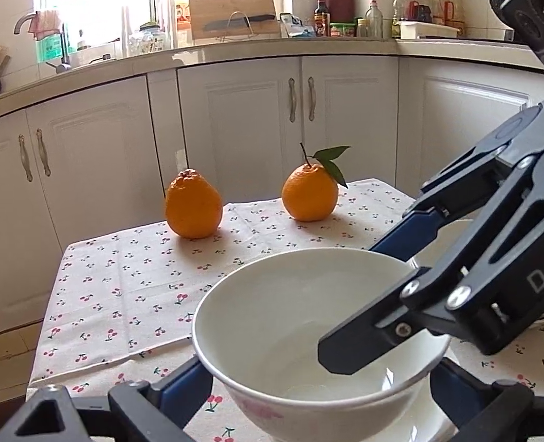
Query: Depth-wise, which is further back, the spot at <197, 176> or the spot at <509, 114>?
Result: the spot at <509, 114>
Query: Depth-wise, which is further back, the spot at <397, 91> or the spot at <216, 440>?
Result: the spot at <397, 91>
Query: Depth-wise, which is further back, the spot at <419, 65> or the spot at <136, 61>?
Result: the spot at <419, 65>
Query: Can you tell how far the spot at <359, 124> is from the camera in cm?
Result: roughly 129.0 cm
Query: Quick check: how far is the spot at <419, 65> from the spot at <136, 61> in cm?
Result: roughly 87.8 cm
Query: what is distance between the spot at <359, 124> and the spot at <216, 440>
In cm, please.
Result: roughly 121.2 cm
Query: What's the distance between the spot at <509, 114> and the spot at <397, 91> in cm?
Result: roughly 50.6 cm
